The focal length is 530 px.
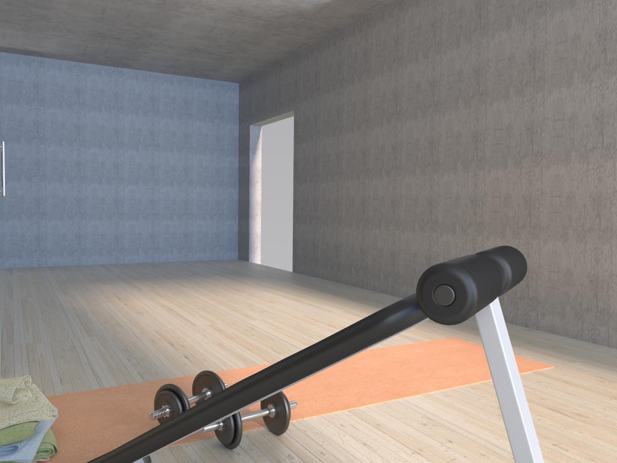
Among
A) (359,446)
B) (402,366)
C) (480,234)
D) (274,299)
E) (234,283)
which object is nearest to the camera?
(359,446)

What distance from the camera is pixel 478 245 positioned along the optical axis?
4.12 m

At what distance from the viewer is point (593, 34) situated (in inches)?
130

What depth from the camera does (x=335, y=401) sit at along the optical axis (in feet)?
7.44

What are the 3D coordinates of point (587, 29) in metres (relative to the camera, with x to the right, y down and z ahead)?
(1.73, -1.25, 3.33)

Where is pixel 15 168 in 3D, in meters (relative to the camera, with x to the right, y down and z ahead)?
(-3.81, -0.82, 6.95)

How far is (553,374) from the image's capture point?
2674mm

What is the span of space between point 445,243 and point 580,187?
126 cm

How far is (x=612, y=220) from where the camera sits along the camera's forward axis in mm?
3200

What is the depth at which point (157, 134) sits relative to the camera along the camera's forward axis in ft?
25.6

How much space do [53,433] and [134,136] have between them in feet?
20.9

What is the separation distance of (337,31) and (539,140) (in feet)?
9.81

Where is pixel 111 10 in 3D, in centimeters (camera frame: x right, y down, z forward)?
(-197, -220, 533)

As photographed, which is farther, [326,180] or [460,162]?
[326,180]

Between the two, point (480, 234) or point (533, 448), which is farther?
point (480, 234)

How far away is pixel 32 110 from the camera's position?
7.02 metres

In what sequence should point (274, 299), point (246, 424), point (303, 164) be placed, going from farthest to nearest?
point (303, 164) > point (274, 299) > point (246, 424)

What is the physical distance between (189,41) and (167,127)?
1.87 m

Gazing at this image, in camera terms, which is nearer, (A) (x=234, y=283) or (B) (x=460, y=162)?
(B) (x=460, y=162)

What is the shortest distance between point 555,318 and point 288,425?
2.39 metres

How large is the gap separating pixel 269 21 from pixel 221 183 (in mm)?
3231

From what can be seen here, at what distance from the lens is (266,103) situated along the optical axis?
7510mm

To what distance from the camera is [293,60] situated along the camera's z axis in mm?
6776
